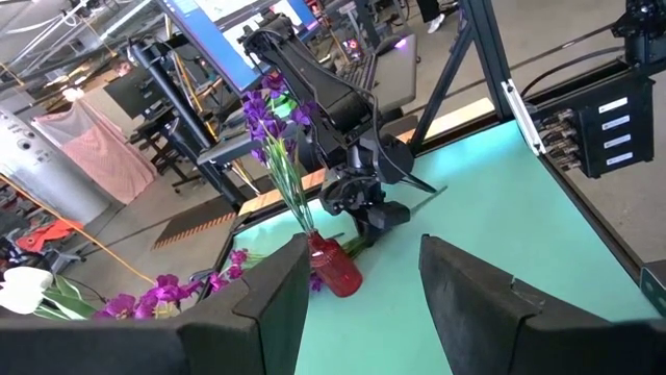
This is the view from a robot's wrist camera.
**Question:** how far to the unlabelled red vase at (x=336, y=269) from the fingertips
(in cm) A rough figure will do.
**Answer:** The gap from the gripper tips to the unlabelled red vase at (x=336, y=269) is around 44 cm.

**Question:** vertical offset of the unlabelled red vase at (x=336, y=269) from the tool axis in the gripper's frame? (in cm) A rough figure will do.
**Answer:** In the end effector's frame, the vertical correction needed to align with the unlabelled red vase at (x=336, y=269) is 24 cm down.

